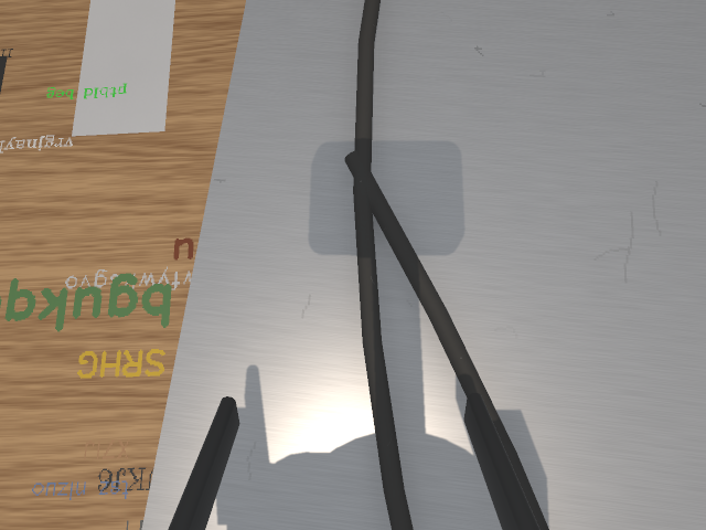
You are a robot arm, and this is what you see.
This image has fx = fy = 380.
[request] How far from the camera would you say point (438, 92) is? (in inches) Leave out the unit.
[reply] 5.7
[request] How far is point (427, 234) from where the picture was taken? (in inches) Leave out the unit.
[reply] 5.2
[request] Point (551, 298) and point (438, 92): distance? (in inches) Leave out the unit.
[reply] 3.4
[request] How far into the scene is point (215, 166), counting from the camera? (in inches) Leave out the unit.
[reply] 5.6
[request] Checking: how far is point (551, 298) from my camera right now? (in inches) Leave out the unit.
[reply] 5.0
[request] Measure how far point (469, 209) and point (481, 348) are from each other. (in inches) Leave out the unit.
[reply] 1.9
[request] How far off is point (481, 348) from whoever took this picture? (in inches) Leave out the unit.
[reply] 4.9
